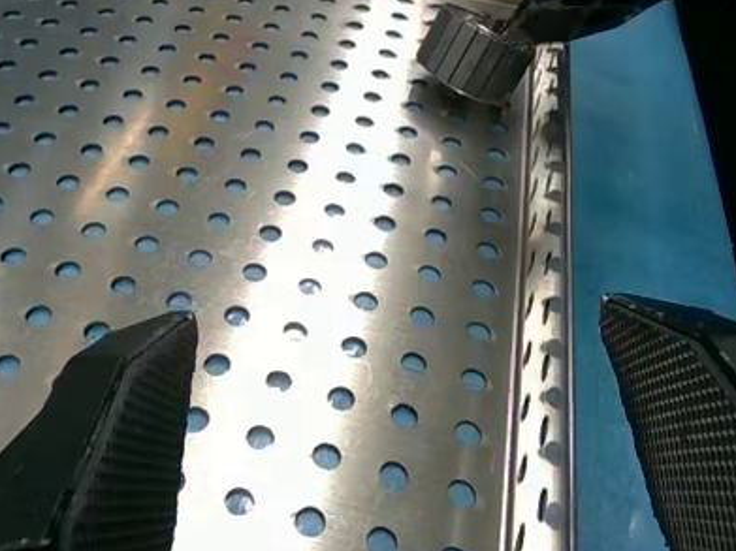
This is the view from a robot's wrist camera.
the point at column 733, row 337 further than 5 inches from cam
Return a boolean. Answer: False
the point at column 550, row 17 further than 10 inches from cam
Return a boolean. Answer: False
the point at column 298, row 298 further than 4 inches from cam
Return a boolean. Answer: True
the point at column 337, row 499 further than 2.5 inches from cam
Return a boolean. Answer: True
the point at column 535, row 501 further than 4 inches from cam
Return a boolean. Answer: True
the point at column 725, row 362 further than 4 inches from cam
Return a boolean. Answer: False
